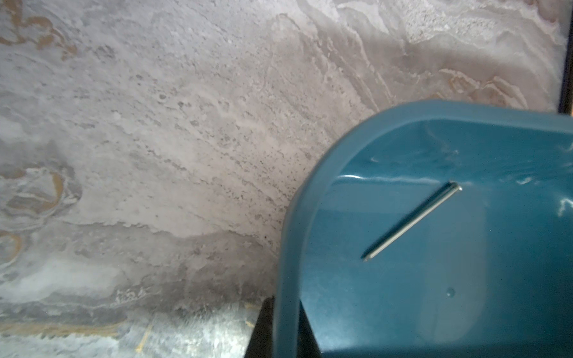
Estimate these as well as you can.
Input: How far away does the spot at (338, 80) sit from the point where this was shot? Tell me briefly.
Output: The spot at (338, 80) sits about 128 millimetres away.
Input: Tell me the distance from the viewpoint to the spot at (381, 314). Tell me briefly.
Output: About 131 millimetres.
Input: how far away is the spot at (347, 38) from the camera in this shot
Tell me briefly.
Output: It's 129 millimetres away.
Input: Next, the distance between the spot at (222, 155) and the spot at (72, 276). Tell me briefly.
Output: Estimated: 80 millimetres.
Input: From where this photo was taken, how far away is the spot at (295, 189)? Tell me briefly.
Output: Its depth is about 120 millimetres.
